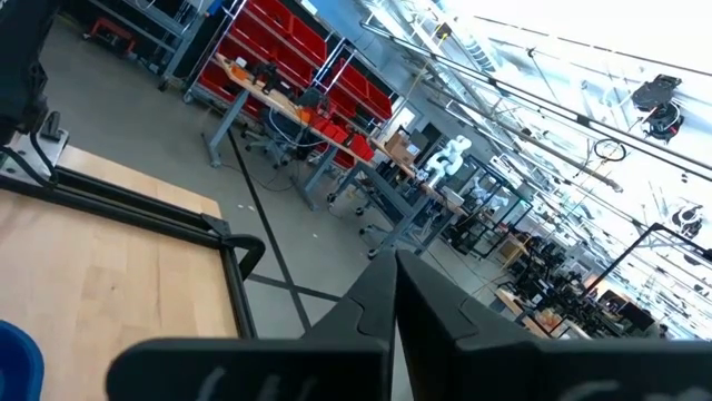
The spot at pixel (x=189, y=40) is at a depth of 371.3 centimeters.
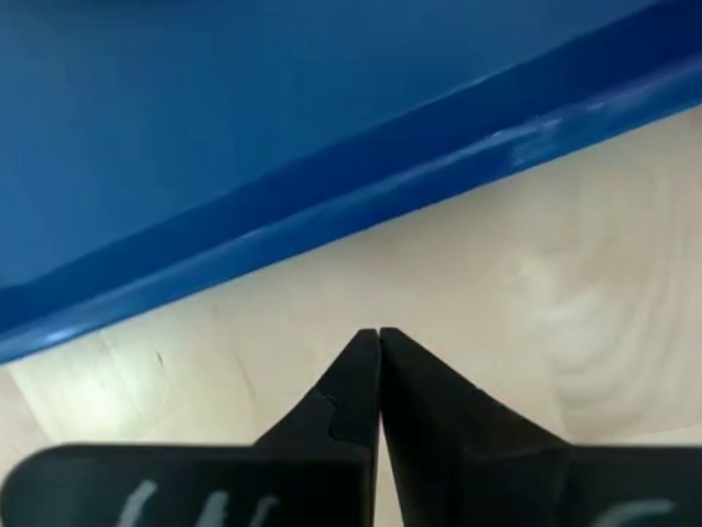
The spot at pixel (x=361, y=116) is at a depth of 12.0 centimeters.
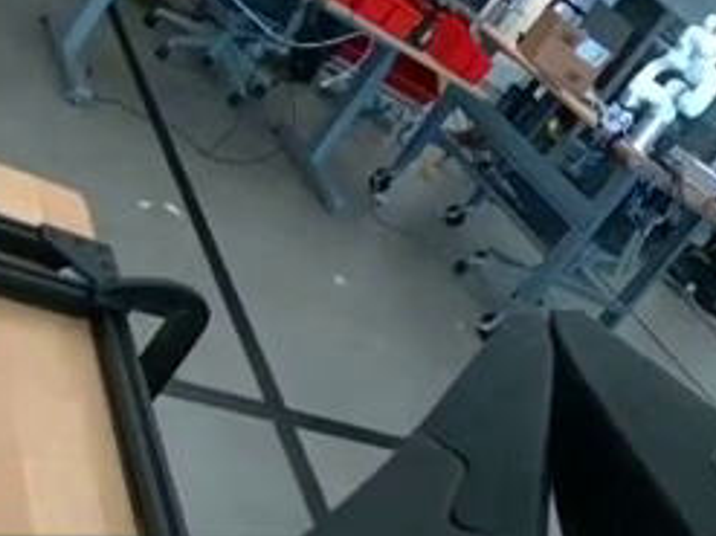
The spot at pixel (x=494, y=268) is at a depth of 413.1 centimeters.
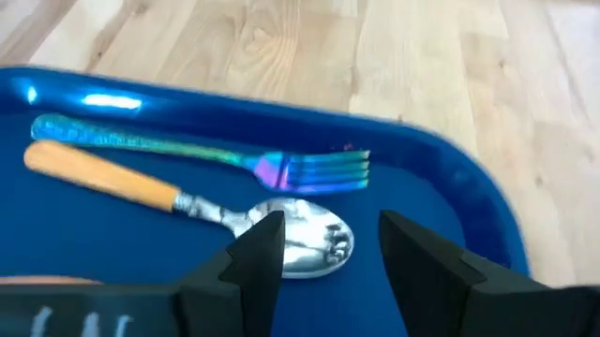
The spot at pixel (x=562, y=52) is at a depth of 26.0 centimeters.
